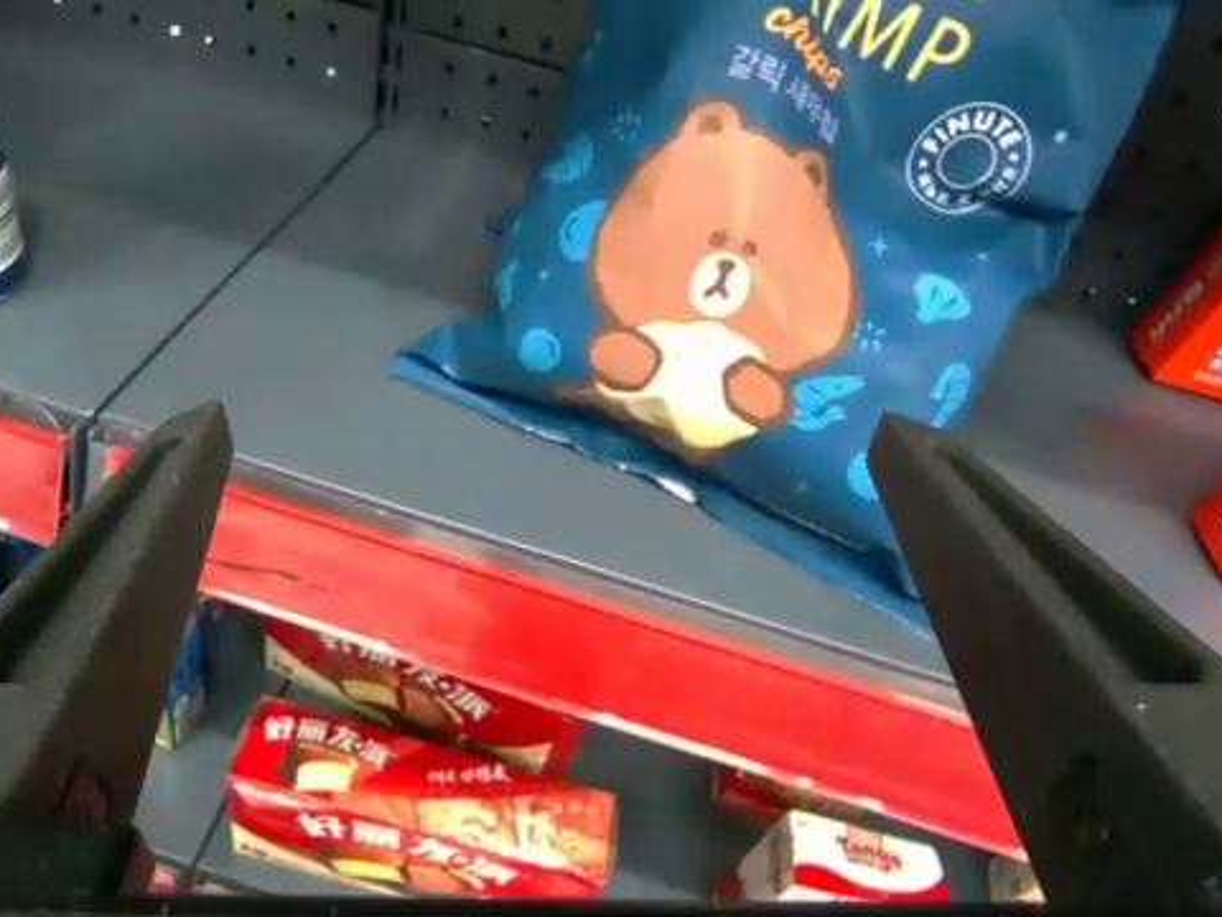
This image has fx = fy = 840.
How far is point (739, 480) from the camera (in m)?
0.26
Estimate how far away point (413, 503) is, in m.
0.25
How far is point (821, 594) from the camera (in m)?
0.26
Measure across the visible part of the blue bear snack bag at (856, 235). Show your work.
Real span ≈ 14.6 cm
Edge pixels: (566, 115), (1018, 302)
Span in pixels = √((1018 − 566)² + (302 − 115)²) = 489 px
